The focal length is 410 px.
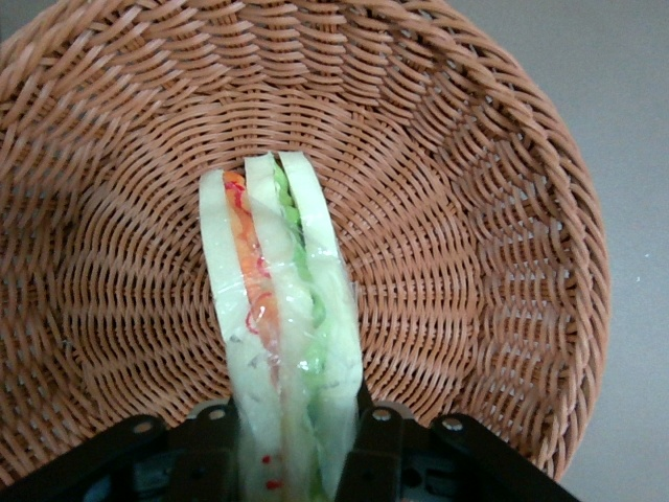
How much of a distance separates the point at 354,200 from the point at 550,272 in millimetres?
96

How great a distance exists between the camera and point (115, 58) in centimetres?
17.0

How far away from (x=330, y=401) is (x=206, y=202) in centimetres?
8.9

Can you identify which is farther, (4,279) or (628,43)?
(628,43)

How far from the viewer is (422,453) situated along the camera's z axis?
105 millimetres

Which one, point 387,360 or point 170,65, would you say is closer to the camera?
point 170,65

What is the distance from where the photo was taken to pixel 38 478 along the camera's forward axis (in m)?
0.09

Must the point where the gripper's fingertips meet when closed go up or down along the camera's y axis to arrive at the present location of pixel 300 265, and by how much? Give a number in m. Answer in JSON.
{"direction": "up", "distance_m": 0.049}

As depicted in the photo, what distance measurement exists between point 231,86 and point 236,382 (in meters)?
0.14

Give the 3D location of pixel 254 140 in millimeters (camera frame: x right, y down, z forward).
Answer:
(-41, -57, 199)

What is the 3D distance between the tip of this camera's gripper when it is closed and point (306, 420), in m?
0.04

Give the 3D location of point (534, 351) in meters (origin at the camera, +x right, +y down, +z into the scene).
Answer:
(0.091, 0.044, 0.186)

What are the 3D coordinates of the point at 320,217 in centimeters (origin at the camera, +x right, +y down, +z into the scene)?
(-0.7, -1.6, 16.2)

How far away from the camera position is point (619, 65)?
0.718 ft

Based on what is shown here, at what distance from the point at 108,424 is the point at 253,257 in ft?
0.46

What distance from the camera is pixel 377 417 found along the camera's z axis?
0.392 feet

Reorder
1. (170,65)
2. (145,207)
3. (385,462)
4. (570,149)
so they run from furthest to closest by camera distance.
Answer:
1. (145,207)
2. (170,65)
3. (570,149)
4. (385,462)

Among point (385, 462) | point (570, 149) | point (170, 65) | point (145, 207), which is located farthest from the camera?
point (145, 207)

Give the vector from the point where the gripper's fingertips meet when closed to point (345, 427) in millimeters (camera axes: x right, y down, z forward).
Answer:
(15, 1, -36)

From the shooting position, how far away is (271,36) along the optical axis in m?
0.17

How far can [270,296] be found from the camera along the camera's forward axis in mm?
139

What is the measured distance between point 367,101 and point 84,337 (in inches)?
7.33

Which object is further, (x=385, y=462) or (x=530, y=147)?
(x=530, y=147)

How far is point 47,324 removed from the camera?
20.4 centimetres

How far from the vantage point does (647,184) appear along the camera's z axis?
0.738 ft

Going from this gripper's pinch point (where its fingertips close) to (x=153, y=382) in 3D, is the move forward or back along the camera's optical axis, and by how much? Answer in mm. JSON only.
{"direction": "forward", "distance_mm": 45}

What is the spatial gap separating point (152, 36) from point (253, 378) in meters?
0.15
